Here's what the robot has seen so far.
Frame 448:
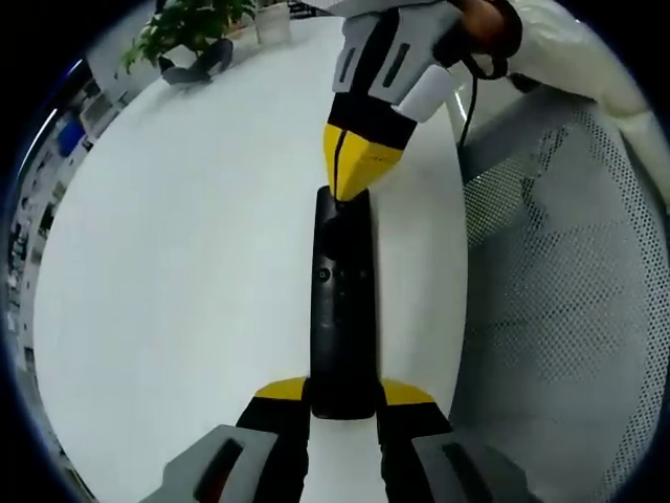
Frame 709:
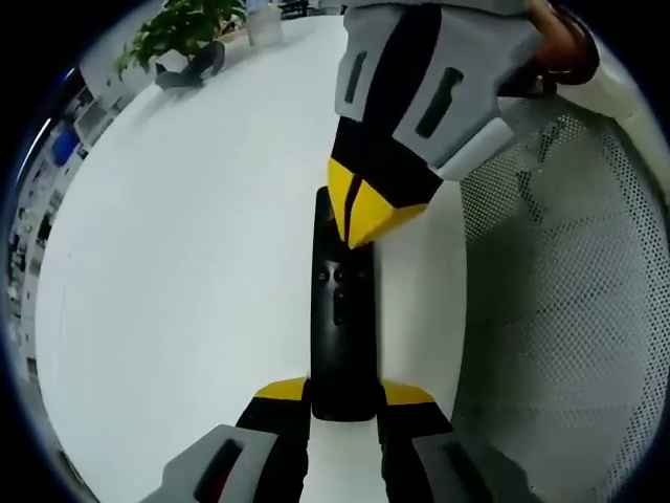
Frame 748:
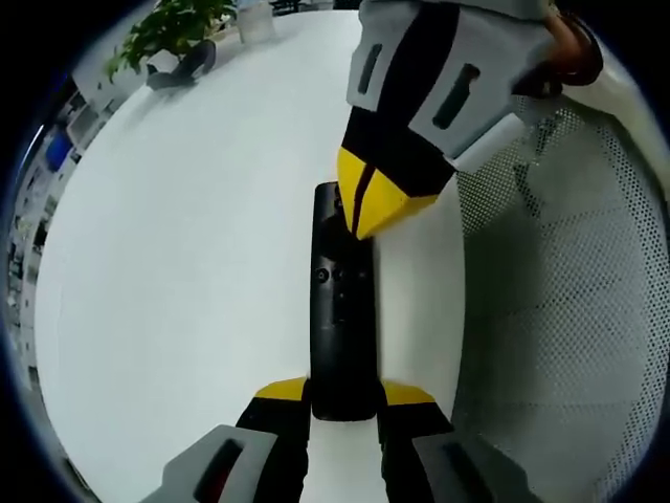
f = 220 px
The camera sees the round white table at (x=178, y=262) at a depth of 145 mm.
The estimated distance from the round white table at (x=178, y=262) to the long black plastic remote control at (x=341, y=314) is 141 mm.
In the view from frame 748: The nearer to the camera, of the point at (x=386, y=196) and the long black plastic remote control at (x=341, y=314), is the point at (x=386, y=196).
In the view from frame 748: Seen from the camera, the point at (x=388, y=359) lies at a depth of 131 mm.
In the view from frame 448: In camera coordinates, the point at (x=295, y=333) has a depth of 135 mm.
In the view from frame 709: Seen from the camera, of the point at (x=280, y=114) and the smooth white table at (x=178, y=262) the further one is the point at (x=280, y=114).
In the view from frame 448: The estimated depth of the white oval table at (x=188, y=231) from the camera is 156 mm.
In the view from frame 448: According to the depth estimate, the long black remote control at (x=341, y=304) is 129 mm from the camera.
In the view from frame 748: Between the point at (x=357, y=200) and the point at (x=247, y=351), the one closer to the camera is the point at (x=357, y=200).
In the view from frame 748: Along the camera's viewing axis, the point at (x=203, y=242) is 149 mm out.
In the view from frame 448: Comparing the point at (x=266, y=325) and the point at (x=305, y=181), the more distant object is the point at (x=305, y=181).
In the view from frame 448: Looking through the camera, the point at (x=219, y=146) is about 188 mm away.
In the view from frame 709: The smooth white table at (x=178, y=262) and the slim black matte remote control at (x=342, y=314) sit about 143 mm from each other.
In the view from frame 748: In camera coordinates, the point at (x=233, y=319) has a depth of 135 mm.
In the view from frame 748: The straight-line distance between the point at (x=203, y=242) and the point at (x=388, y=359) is 162 mm.
